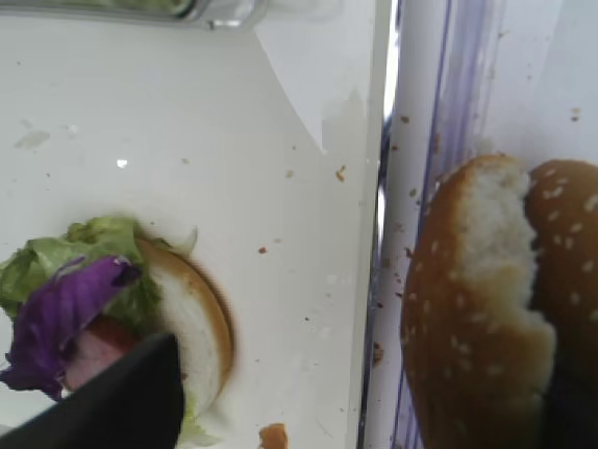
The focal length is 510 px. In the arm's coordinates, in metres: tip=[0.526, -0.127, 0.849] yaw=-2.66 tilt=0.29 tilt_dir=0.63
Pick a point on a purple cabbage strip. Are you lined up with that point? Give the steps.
Purple cabbage strip: at (60, 307)
Going straight down, the gripper lands at: (394, 241)
Error right in the image ≈ -0.109 m
Error up in the image ≈ -0.019 m
Image right, in the arm's axes = (cos(yaw), sin(yaw)) = (cos(-2.66), sin(-2.66)) = (-0.886, -0.463)
Image up, in the arm's axes = (-sin(yaw), cos(yaw)) = (0.463, -0.886)
Move = error right · image right + error up · image up = -0.109 · (-0.886, -0.463) + (-0.019) · (0.463, -0.886) = (0.088, 0.067) m
Target = tip + move = (0.526, -0.127) + (0.088, 0.067) = (0.614, -0.060) m
Distance to move = √(0.088² + 0.067²) = 0.111 m
Lined up (within 0.02 m)? 0.111 ≥ 0.02, so no
